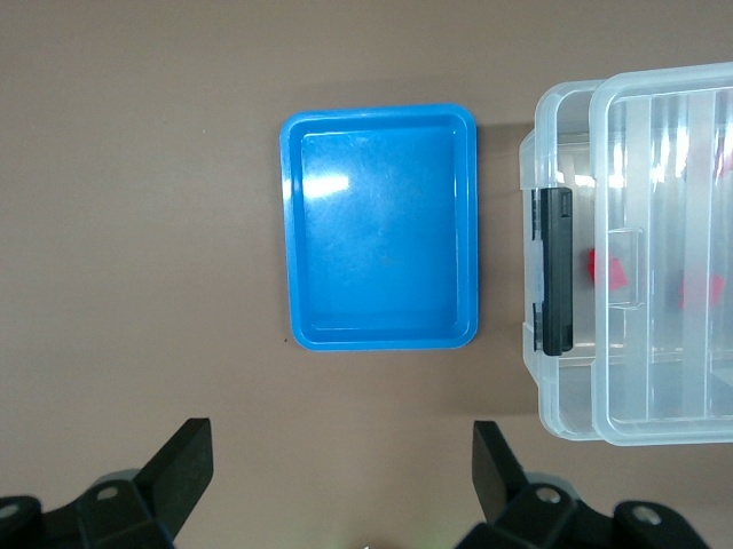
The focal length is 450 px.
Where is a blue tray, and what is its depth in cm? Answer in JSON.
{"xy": [380, 180], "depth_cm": 63.1}
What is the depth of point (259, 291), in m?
0.662
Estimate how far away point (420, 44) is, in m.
0.605
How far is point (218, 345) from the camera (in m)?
0.677
